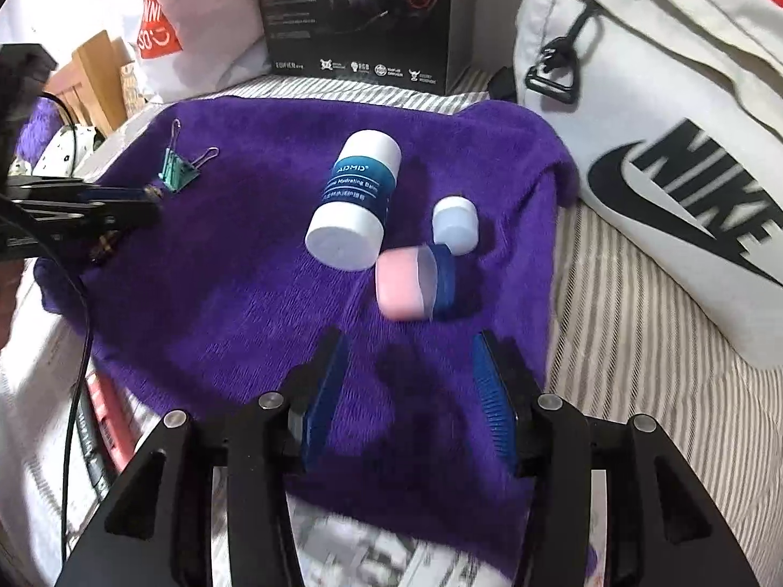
Panning which way, right or left, would be sensible if you want the grey Nike bag near <673, 130> centred in the shot? Answer in JSON.
=> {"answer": "right"}
Would the right arm have the shorter reach to the towel near <243, 275>, if arms stood at the photo's left and right edges? Answer in JSON.
=> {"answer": "no"}
If this photo were flipped top to bottom, which half would the part of the towel near <243, 275> appear in, right or left? Answer in JSON.
=> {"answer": "left"}
